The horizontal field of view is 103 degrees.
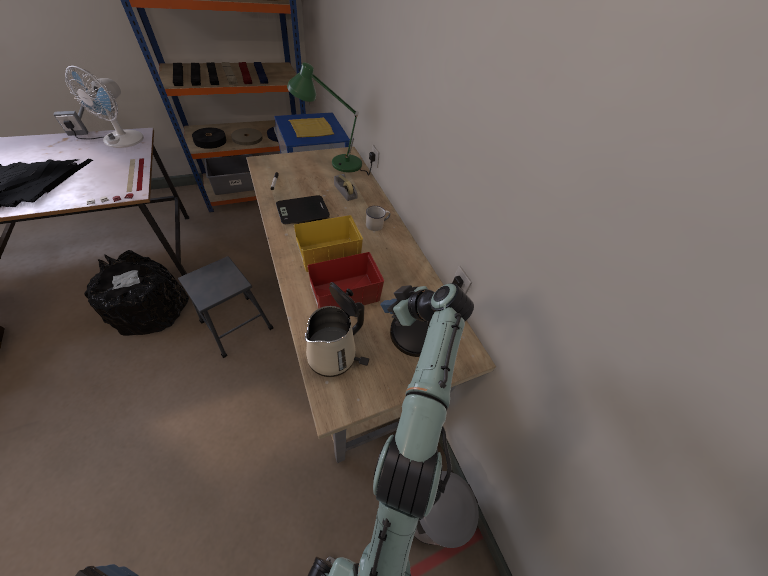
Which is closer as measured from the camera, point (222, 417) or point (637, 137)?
point (637, 137)

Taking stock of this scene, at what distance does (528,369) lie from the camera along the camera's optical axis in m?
0.917

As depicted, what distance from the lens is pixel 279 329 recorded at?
2028 millimetres

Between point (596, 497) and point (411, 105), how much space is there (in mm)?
1365

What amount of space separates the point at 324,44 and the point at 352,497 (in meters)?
2.615

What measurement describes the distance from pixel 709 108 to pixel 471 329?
2.688ft

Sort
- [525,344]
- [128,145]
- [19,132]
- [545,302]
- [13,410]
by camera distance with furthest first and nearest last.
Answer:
[19,132] → [128,145] → [13,410] → [525,344] → [545,302]

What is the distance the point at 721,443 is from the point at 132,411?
7.373 ft

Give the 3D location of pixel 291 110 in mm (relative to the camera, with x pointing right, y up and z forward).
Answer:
(-809, 1553, 2691)

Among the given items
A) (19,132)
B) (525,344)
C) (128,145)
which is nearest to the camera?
(525,344)

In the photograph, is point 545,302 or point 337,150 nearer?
point 545,302

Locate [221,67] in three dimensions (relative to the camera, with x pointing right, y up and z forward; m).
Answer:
(-1.171, 1.588, 2.215)

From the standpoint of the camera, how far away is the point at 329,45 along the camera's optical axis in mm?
1865

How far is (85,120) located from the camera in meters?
2.235

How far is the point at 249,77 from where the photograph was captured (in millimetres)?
2097

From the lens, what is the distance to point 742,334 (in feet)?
1.520

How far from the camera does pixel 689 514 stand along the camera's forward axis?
59.4cm

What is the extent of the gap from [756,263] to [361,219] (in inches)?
48.50

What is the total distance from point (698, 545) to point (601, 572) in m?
0.375

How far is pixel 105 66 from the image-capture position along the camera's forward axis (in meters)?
2.066

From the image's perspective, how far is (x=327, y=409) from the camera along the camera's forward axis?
0.906 meters

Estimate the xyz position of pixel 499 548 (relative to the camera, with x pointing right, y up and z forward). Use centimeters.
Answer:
(51.3, -115.8, 136.7)

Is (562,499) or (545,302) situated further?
(562,499)
